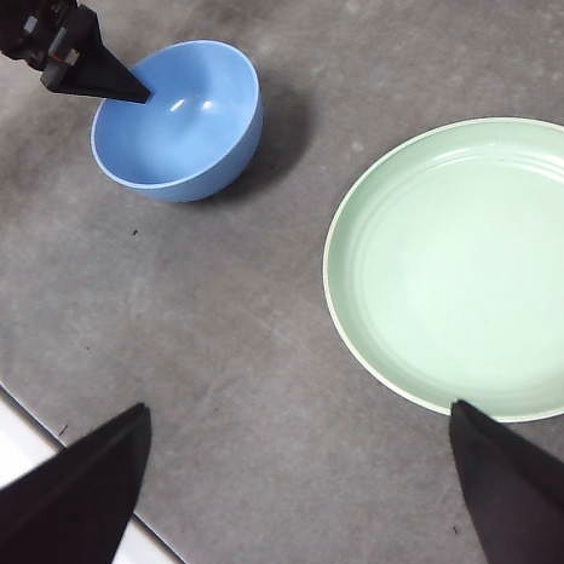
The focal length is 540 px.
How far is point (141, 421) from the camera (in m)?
0.115
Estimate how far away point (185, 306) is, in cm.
39.8
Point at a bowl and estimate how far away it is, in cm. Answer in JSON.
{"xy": [178, 145], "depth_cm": 44.9}
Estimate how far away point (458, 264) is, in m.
0.350
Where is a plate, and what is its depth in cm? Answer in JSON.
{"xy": [499, 260], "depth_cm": 34.4}
